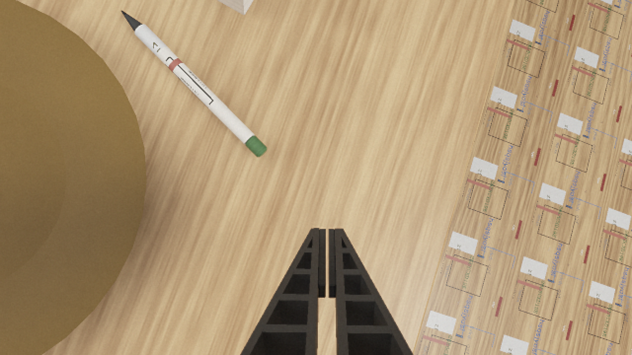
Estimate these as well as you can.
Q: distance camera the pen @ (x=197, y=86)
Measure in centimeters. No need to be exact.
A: 25 cm
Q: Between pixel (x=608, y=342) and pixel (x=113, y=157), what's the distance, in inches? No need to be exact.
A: 48 in
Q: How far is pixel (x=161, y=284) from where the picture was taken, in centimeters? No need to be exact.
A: 24 cm
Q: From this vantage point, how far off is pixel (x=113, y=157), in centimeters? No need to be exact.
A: 23 cm
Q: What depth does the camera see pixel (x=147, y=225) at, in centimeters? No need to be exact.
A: 24 cm
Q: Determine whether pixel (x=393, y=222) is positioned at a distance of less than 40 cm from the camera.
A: yes
